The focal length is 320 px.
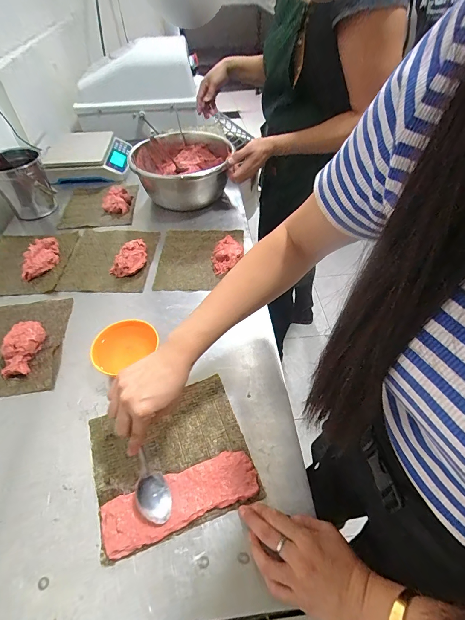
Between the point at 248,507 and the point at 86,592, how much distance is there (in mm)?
194

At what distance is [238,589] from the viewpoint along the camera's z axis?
1.132ft

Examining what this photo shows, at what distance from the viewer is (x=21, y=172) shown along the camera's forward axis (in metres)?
0.742

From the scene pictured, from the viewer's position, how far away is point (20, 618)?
1.098ft

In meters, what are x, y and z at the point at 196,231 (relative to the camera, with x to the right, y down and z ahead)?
(-0.086, -0.190, 0.775)

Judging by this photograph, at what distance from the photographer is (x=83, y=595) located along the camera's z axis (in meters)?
0.346

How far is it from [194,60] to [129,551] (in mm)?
1461

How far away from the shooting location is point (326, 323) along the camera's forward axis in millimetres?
1541

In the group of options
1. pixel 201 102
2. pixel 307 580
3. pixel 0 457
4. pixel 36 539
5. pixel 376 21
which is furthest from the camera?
pixel 201 102

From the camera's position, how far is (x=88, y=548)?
0.374 m

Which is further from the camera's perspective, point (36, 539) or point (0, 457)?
point (0, 457)

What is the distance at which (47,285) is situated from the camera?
0.665 m

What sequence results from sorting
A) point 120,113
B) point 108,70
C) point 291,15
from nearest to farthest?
point 291,15, point 108,70, point 120,113

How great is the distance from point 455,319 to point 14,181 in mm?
901

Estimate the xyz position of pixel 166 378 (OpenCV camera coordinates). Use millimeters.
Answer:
(-77, 80, 374)

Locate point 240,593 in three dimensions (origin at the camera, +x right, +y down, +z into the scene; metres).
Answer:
(0.008, 0.303, 0.342)

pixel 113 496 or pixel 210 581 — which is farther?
pixel 113 496

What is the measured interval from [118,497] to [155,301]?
0.341 meters

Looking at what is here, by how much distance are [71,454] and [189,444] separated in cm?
16.8

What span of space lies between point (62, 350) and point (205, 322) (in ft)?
1.043

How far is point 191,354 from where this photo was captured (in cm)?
38.7

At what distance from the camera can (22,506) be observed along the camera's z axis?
1.332ft

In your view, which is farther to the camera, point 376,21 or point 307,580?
point 376,21
